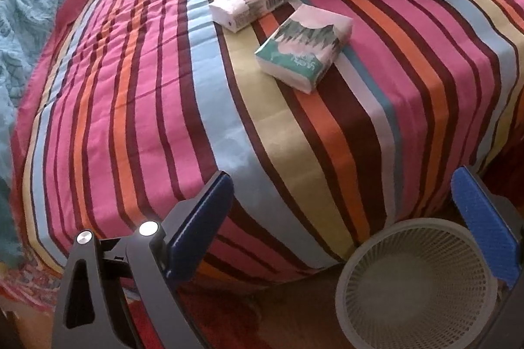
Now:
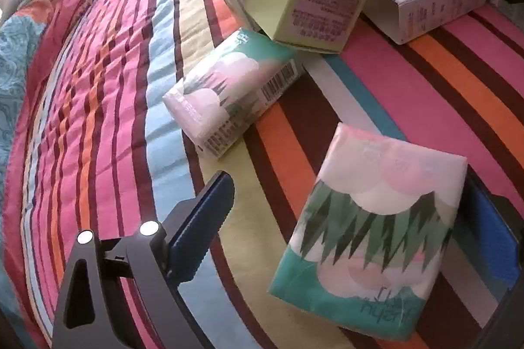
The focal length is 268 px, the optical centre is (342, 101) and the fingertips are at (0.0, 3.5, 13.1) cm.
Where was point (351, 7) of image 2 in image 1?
out of view
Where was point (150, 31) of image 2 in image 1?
out of view
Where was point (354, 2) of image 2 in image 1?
out of view
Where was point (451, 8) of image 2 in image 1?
out of view
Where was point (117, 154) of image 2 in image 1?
[163, 41]
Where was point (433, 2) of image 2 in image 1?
out of view
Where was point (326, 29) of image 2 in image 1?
out of view
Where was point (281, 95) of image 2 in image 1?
[274, 9]
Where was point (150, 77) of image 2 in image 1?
[188, 7]
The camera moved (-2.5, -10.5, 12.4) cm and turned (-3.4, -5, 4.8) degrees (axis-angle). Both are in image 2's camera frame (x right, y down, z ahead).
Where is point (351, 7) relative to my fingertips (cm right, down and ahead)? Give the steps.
Match in image 1: out of view, so can't triangulate
Estimated depth: about 14.3 cm
Right of the camera: about 0.5 cm
Down from the camera: about -5.2 cm
From the fingertips = (right, down, depth) - fingertips = (0.5, -5.2, 14.3) - (0.0, 3.5, 13.1) = (0.5, -8.7, 1.2) cm
Between the fingers? no
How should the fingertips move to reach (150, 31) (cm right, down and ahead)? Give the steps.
Match in image 1: out of view, so can't triangulate
Estimated depth: about 22.5 cm
Right of the camera: about -20.5 cm
Down from the camera: about -7.4 cm
From the fingertips = (right, down, depth) - fingertips = (-20.5, -7.4, 22.5) - (0.0, 3.5, 13.1) = (-20.5, -10.9, 9.4) cm
Between the fingers? no
